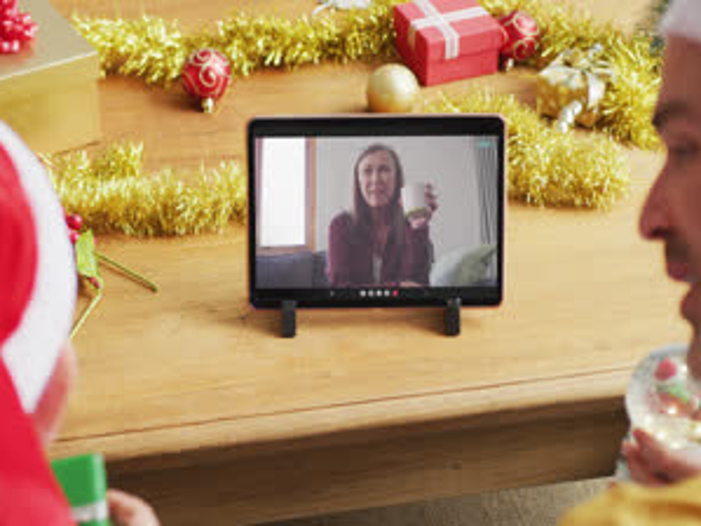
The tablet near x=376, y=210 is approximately 0.25 m in width.
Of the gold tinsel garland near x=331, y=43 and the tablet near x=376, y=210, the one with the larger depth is the gold tinsel garland.
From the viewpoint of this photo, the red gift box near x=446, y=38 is 2.03 m away.
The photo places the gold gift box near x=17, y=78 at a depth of 1.87 m.
